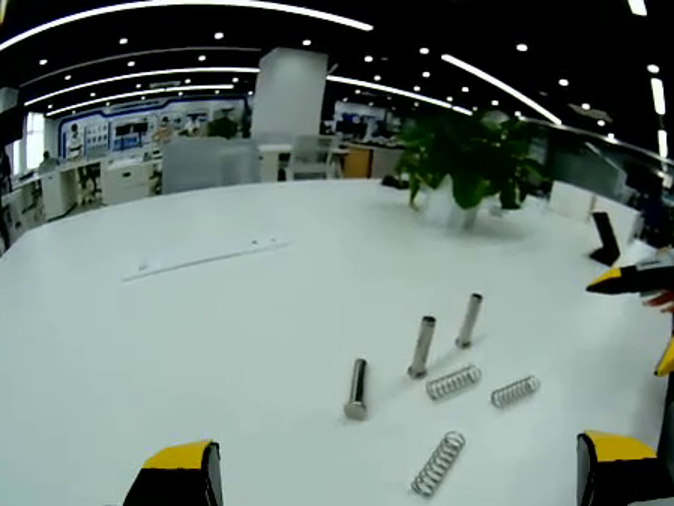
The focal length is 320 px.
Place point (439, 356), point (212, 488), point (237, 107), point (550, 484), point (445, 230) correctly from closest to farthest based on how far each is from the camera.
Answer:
point (212, 488)
point (550, 484)
point (439, 356)
point (445, 230)
point (237, 107)

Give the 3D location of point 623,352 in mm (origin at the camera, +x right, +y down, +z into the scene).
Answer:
(380, 122, 284)

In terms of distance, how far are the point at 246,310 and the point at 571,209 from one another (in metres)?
1.46

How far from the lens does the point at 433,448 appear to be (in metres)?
0.19

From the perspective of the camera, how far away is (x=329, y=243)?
0.56 meters

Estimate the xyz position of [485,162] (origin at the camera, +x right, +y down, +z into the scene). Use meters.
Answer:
(0.309, -0.204, 0.618)

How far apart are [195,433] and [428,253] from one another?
1.553ft

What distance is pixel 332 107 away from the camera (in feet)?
19.29

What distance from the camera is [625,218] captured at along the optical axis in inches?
38.59

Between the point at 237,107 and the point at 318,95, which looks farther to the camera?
the point at 237,107

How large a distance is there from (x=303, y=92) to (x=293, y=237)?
16.939 feet

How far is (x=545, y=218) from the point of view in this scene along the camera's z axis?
1.07 meters

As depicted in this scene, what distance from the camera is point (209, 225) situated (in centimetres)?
62.8

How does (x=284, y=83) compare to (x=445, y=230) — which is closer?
(x=445, y=230)

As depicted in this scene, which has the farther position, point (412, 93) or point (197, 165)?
point (412, 93)

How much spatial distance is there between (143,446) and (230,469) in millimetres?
73

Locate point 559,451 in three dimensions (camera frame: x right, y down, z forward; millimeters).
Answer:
(170, 153, 169)

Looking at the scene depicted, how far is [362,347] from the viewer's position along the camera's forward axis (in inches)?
11.80

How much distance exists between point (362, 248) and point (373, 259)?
46 millimetres

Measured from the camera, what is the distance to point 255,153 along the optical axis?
4.566ft

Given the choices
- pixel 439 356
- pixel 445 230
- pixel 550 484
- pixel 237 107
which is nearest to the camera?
pixel 550 484

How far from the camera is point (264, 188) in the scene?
3.321 feet

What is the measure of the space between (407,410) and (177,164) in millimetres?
1340
